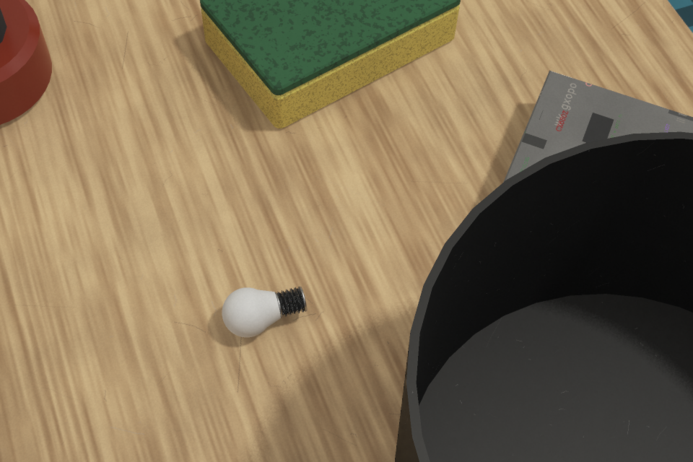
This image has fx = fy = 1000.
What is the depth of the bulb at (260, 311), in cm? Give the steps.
Actual span ≈ 3.7 cm
Edges: (222, 313), (306, 310)
Span in the image = √((306 - 222)² + (313 - 310)²) = 84 px
Depth = focal length × actual span / span in the image = 1000 × 3.7 / 84 = 44.0 cm
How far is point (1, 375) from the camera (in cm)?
42.4
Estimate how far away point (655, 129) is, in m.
0.471
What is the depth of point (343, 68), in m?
0.490
